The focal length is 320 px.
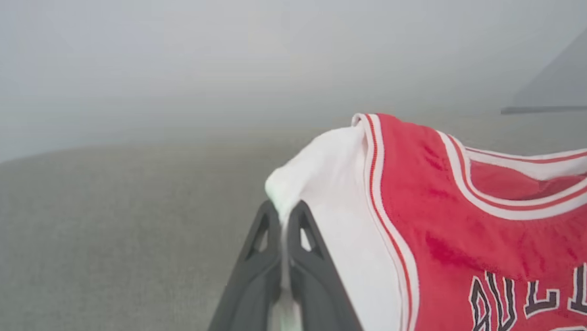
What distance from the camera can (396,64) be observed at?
51.8 centimetres

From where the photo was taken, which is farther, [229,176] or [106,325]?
[229,176]

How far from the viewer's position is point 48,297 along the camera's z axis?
0.936ft

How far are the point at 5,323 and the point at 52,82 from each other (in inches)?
11.88

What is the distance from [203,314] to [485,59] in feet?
1.890

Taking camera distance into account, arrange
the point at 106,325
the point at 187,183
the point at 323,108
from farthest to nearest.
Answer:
1. the point at 323,108
2. the point at 187,183
3. the point at 106,325

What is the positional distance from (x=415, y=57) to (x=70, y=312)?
21.49 inches

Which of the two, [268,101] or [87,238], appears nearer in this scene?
[87,238]

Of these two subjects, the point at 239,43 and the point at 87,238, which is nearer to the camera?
the point at 87,238

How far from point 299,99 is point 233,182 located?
238mm

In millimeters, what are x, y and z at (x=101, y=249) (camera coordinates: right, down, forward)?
(-187, 82, 311)

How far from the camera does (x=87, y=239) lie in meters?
0.315

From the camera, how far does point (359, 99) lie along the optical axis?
57.5cm

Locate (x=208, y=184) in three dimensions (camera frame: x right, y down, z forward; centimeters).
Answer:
(-9.5, 2.2, 36.1)

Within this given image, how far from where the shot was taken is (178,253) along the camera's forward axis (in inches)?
12.49

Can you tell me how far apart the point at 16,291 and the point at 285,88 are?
1.349 feet

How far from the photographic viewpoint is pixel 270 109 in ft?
1.816

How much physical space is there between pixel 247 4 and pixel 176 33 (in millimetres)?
96

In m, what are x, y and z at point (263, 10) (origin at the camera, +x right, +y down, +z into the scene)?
(-0.037, -0.192, 0.393)

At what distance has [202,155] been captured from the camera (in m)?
0.381

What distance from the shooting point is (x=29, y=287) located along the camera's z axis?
0.942ft

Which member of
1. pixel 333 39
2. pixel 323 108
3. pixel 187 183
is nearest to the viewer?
pixel 187 183

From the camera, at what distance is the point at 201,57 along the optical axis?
436 millimetres
